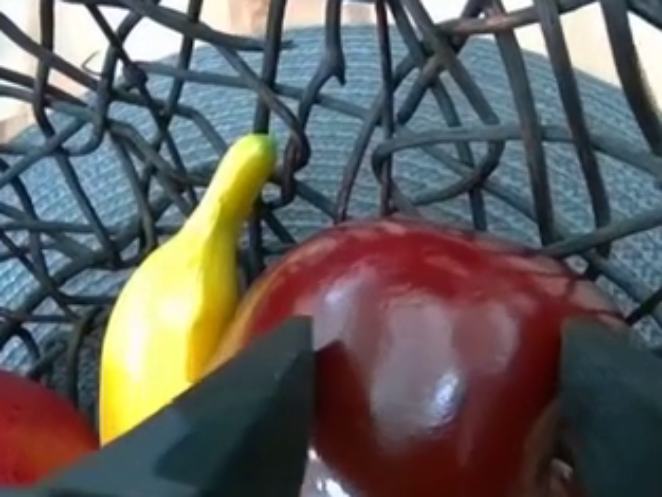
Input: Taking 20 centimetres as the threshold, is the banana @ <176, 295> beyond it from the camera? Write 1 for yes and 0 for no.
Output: 0
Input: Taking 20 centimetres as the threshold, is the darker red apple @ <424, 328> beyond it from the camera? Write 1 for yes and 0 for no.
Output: 0
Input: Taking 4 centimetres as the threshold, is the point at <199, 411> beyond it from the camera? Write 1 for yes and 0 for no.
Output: 1
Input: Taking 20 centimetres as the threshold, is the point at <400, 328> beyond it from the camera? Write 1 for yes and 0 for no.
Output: 0
